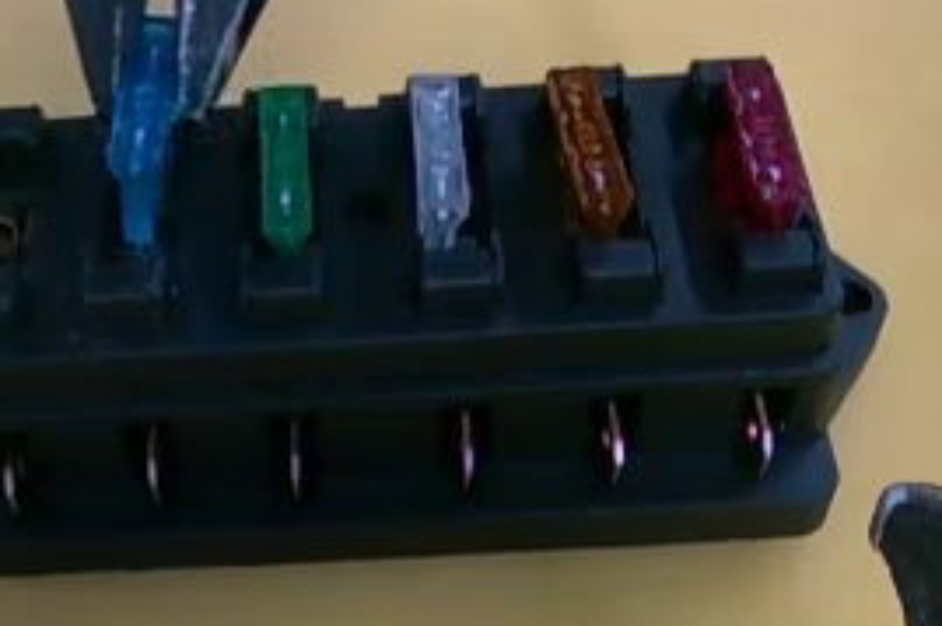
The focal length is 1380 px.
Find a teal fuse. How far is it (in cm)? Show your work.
Position in the image: (145, 145)
Opposite edges: (129, 241), (154, 19)
Size in the image = √((154 - 129)² + (241 - 19)²) = 223 px
Physical size ≈ 2.2 cm
Distance = focal length · physical size / size in the image = 1380 · 2.2 / 223 = 13.6 cm
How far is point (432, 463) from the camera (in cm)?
14.6
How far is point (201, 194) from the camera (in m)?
0.144
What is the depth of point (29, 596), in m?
0.152
